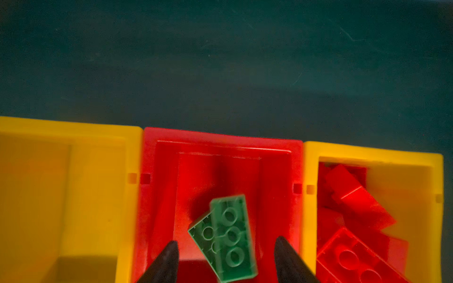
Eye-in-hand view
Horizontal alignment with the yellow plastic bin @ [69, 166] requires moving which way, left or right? left
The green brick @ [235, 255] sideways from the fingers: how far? 0.012 m right
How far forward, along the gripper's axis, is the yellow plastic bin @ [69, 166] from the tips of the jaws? 0.096 m
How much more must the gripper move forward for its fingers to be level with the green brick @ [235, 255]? 0.023 m
